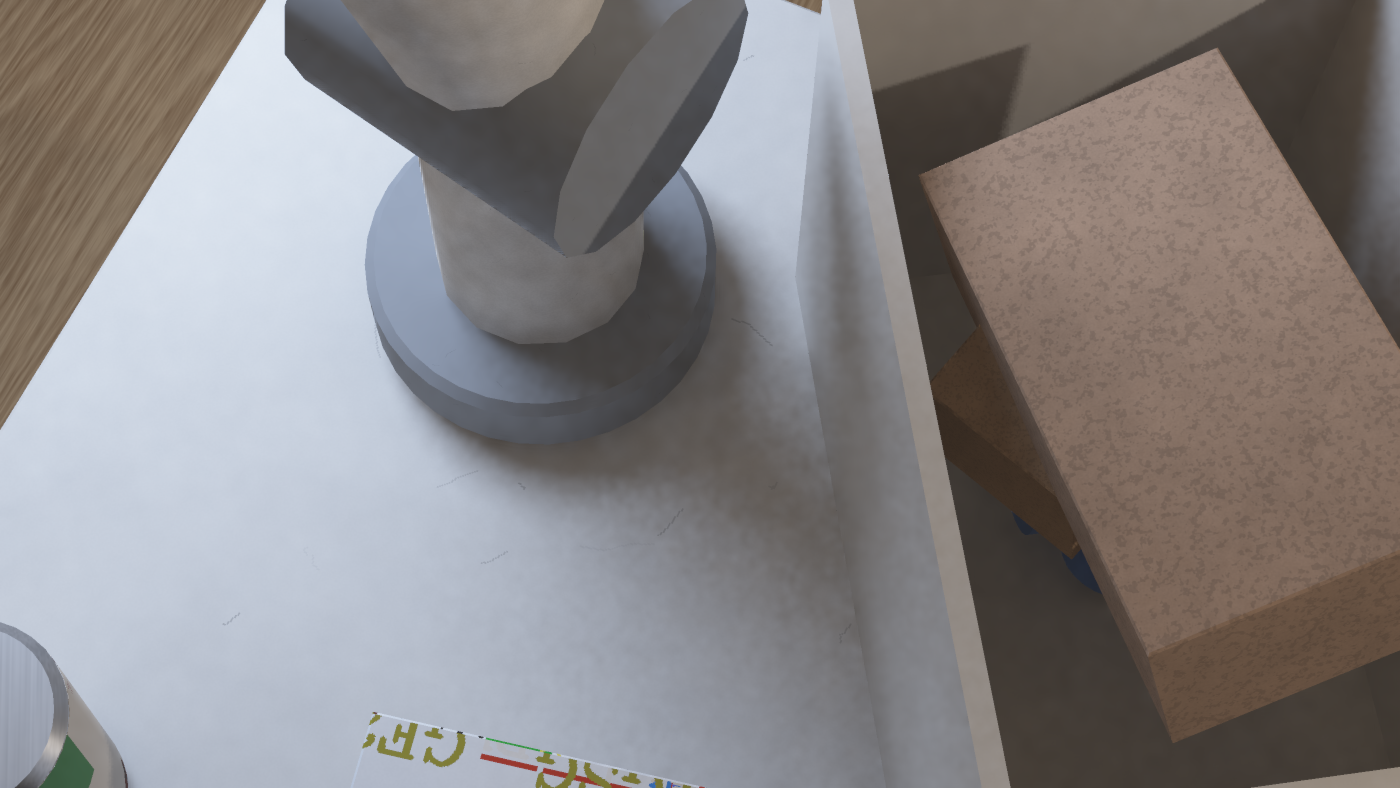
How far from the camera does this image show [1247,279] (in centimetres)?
77.3

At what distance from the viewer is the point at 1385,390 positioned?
739 millimetres

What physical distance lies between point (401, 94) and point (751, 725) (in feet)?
0.947

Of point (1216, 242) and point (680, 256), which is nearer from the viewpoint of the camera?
point (1216, 242)

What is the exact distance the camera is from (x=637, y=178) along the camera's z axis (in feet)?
2.811

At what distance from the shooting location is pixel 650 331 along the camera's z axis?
984 millimetres

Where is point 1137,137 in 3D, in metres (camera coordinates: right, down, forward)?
(0.143, -0.084, 0.814)

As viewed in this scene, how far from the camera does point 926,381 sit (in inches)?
30.40

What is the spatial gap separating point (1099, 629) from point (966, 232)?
223mm

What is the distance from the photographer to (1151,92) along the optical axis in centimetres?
82.2

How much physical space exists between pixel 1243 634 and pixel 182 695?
1.412 feet

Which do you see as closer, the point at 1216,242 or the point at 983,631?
the point at 1216,242

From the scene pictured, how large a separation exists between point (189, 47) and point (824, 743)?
1.234 metres

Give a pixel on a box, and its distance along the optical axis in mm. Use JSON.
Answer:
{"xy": [1192, 385], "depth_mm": 758}

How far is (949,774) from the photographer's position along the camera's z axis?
30.64 inches

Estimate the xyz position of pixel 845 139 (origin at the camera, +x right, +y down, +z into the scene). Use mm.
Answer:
(49, -85, 831)

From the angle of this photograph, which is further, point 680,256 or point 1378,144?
point 680,256

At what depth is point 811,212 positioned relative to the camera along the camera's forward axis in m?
0.950
